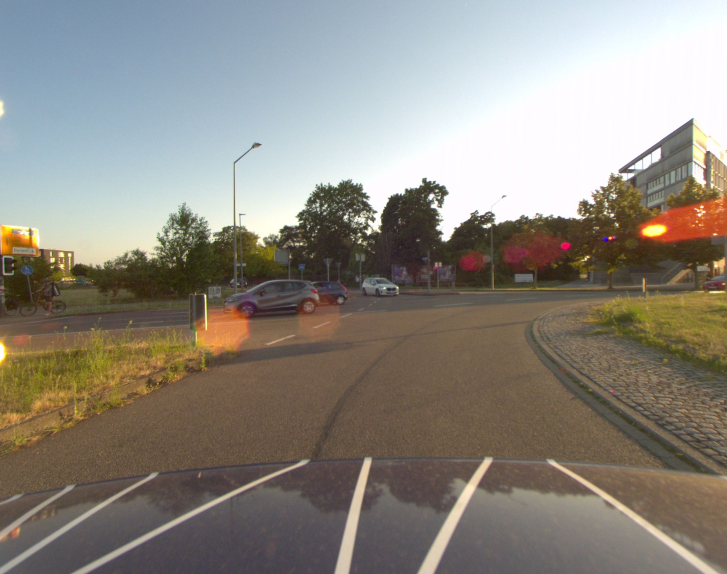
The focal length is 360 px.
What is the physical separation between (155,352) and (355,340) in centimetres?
447

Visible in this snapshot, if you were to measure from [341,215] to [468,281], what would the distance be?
26.7 m

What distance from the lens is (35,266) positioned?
24752 mm

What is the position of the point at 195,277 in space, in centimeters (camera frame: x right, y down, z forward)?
(-1390, -83, 2959)

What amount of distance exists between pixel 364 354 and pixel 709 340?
6769mm

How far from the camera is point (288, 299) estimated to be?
15386 millimetres

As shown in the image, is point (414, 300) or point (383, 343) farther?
point (414, 300)

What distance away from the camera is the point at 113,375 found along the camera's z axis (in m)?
5.48

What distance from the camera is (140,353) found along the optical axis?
723 centimetres

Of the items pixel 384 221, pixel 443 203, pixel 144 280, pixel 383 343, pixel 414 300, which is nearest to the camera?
pixel 383 343

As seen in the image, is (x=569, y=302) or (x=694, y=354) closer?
(x=694, y=354)

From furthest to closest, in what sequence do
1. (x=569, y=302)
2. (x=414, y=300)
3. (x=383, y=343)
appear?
(x=414, y=300) → (x=569, y=302) → (x=383, y=343)

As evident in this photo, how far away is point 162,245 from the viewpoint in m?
27.7

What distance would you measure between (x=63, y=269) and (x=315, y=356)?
28.6 meters

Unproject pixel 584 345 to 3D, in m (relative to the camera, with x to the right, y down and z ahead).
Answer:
(4.63, 1.23, 7.42)

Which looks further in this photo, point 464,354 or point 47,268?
point 47,268

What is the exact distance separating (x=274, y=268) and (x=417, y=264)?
36068 mm

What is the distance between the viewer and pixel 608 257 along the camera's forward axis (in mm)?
39209

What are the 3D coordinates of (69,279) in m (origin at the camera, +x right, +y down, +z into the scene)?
(-48.14, -1.24, 58.93)

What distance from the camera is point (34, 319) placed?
18368 millimetres

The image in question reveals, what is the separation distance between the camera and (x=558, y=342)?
783cm

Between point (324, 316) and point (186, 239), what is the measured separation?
18.3 meters

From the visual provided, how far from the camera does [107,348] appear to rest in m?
7.18
